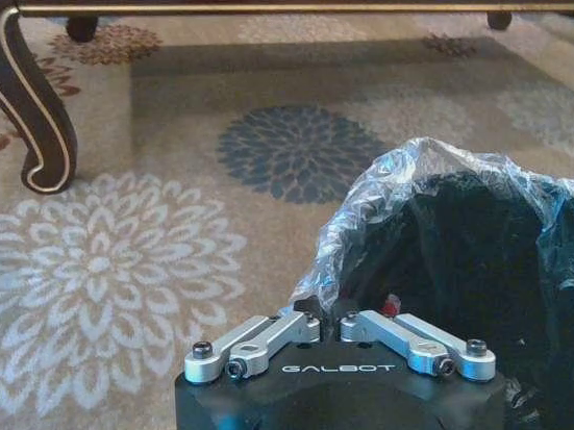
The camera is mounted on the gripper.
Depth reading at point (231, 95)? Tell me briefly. About 106.7 cm from the camera.
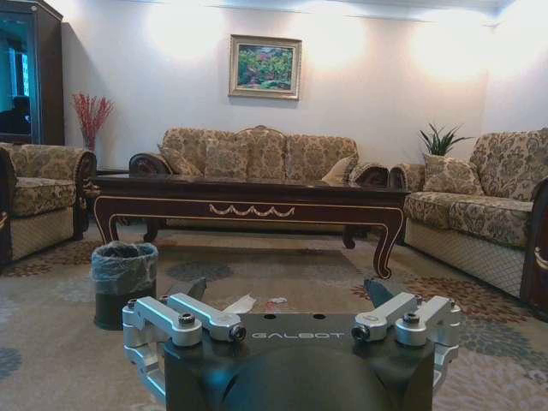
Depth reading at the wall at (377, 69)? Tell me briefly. About 378.9 cm from the camera.
